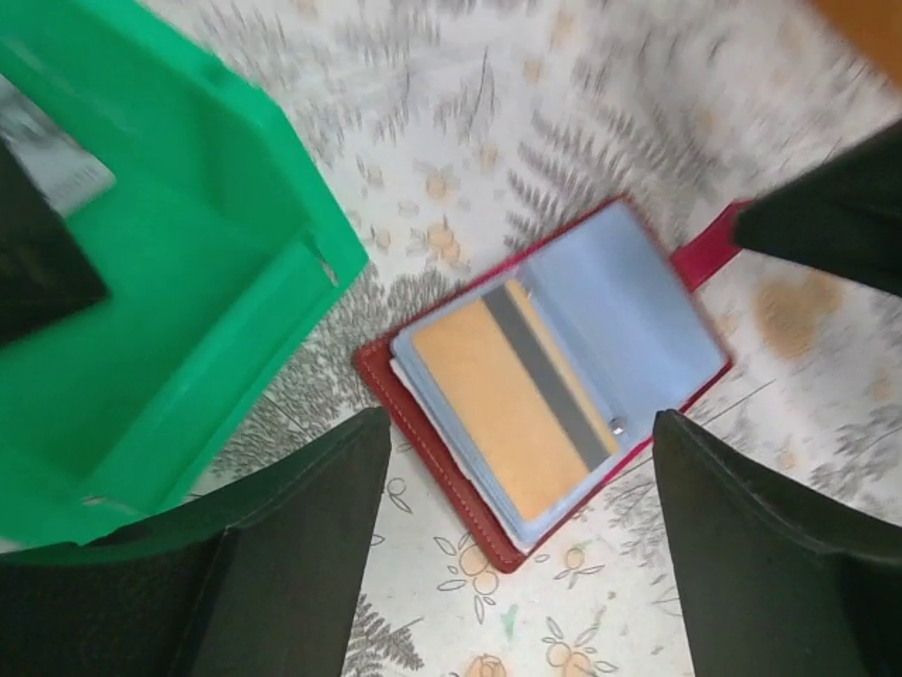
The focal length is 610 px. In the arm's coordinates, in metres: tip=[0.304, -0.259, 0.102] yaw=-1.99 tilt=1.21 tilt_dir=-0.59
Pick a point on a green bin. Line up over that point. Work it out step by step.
Green bin: at (86, 419)
Where the gripper would land: (426, 458)
Gap right in the image: about -0.111 m
Gap up in the image: about 0.008 m
Image right, in the arm's axes = (cos(yaw), sin(yaw)) = (cos(-1.99), sin(-1.99)) = (-0.407, -0.913)
Image up, in the arm's axes = (-sin(yaw), cos(yaw)) = (0.913, -0.407)
Move = gap right * image right + gap up * image up = -0.111 * (-0.407, -0.913) + 0.008 * (0.913, -0.407) = (0.052, 0.098) m
Goal = tip + move = (0.304, -0.259) + (0.052, 0.098) = (0.356, -0.161) m
Distance to move = sqrt(0.052^2 + 0.098^2) = 0.111 m
Lined up already (within 0.02 m)? 0.111 >= 0.02, so no
